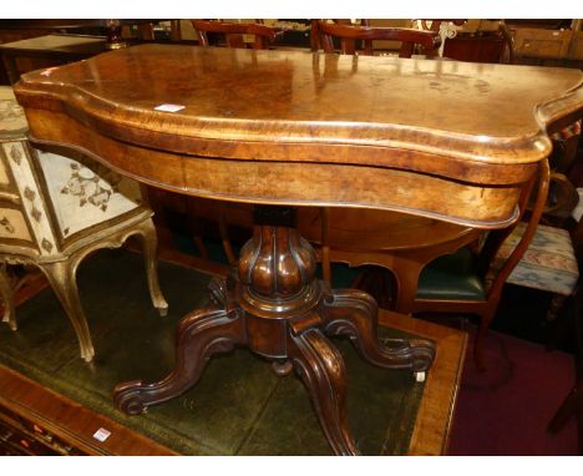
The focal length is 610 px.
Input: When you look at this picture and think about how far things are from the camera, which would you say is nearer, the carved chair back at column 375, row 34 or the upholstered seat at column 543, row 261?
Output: the carved chair back
